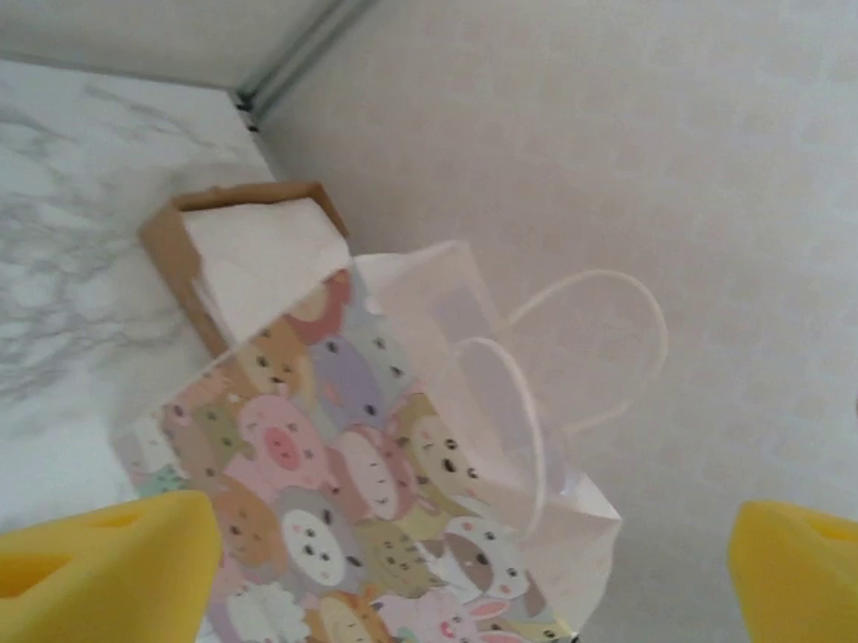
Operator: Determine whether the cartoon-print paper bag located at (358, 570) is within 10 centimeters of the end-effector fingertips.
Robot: no
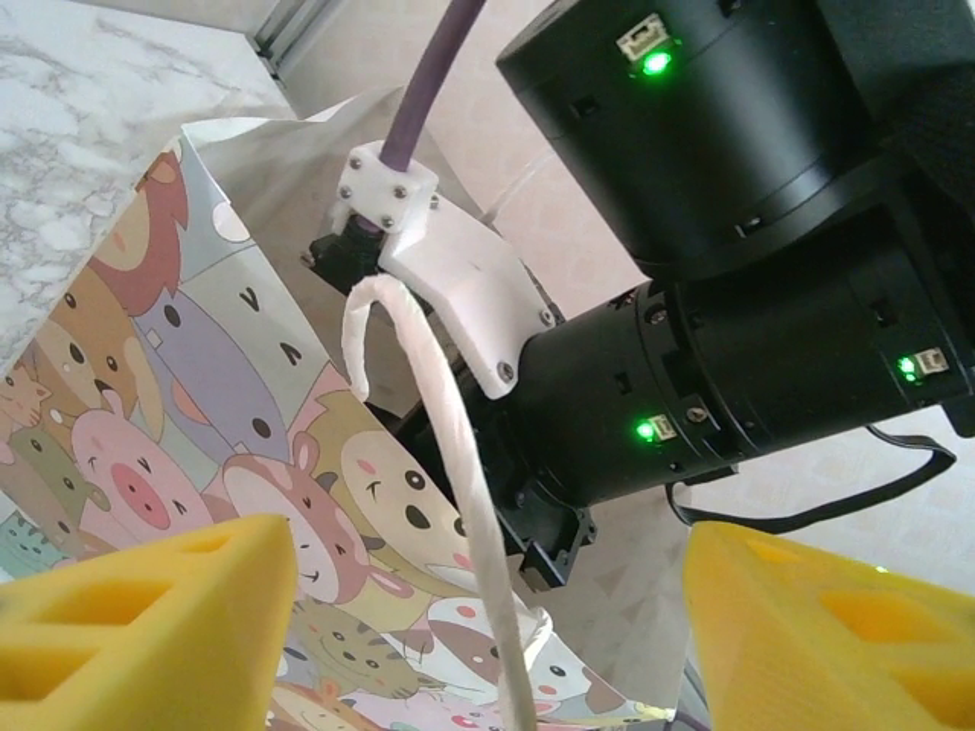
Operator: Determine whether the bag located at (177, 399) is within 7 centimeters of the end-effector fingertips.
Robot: no
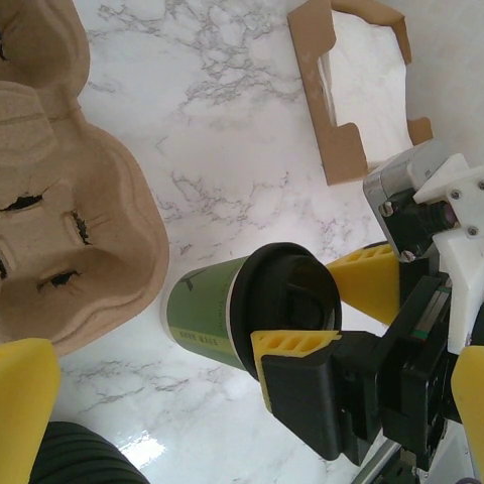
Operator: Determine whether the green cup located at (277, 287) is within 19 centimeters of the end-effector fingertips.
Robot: yes
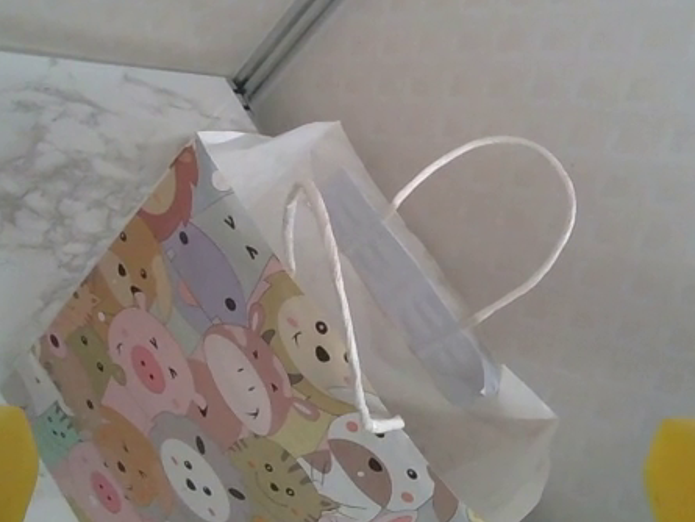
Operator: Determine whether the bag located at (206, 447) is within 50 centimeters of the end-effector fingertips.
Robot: yes
